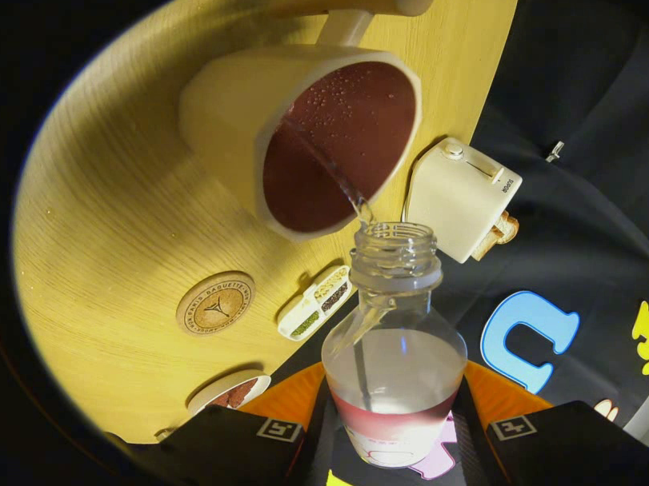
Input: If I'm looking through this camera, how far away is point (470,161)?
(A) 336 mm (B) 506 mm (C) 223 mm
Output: A
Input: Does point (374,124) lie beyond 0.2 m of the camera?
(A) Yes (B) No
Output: B
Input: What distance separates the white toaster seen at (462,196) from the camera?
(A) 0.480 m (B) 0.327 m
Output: B
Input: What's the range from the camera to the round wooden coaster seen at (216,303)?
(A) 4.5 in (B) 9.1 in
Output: B
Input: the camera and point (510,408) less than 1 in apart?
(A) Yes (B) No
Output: B
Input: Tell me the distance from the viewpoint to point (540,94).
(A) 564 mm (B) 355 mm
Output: A
